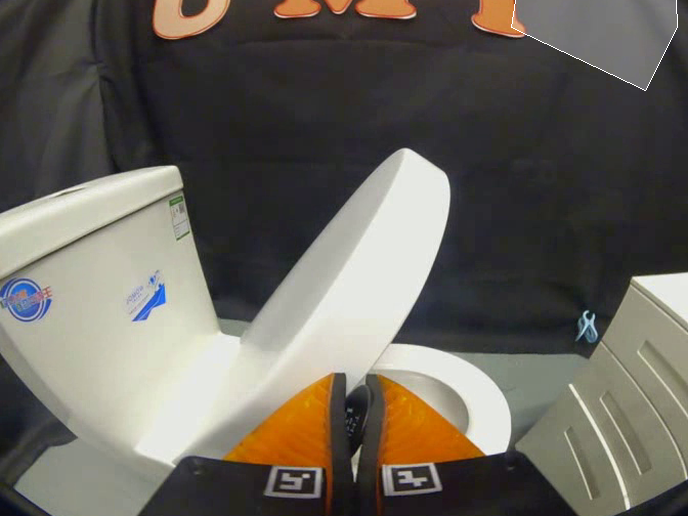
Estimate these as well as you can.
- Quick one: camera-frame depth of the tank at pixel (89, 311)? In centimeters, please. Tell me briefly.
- Approximately 31.1 centimetres.
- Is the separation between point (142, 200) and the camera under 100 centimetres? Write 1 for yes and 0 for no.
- 1
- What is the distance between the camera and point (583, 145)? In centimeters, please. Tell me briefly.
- Roughly 84.0 centimetres.
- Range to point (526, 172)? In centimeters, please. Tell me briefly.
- Its depth is about 92.0 centimetres.
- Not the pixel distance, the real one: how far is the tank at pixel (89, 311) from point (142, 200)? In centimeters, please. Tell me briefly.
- I get 20.0 centimetres.
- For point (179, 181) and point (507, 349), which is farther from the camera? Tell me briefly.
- It's point (507, 349).
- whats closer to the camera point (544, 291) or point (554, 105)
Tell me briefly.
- Looks like point (554, 105).
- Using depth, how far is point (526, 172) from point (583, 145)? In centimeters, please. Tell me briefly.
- About 24.7 centimetres apart.
